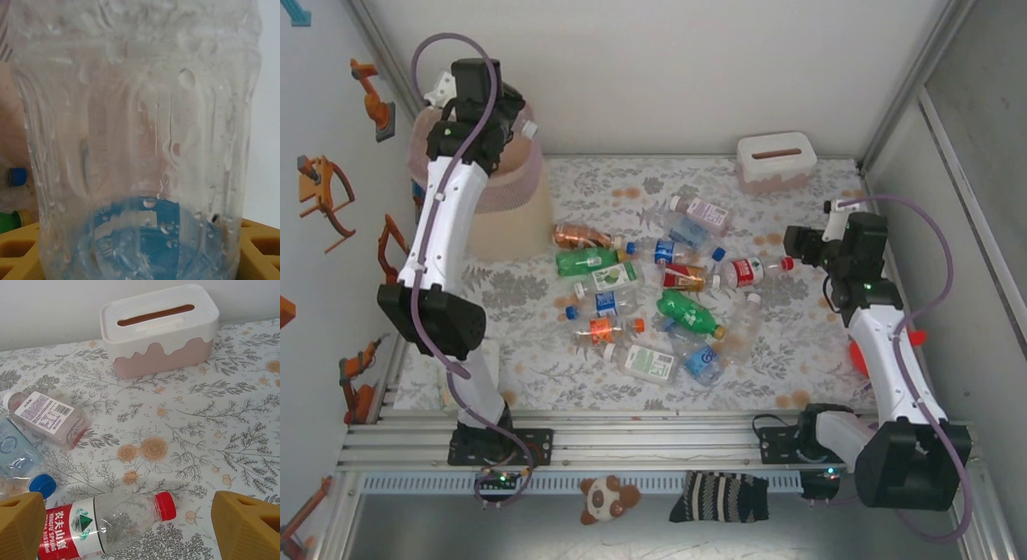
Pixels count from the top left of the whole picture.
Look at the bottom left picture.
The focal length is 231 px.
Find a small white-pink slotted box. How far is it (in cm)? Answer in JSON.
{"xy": [158, 329], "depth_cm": 36.0}
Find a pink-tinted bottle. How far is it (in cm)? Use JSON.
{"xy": [47, 417], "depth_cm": 35.8}
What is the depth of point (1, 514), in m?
0.07
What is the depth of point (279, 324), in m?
0.45
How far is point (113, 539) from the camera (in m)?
0.26
